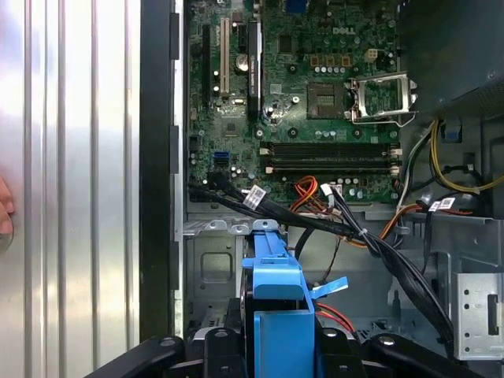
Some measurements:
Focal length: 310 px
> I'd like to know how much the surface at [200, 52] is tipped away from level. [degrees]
16
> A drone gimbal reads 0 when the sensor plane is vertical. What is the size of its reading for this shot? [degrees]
88
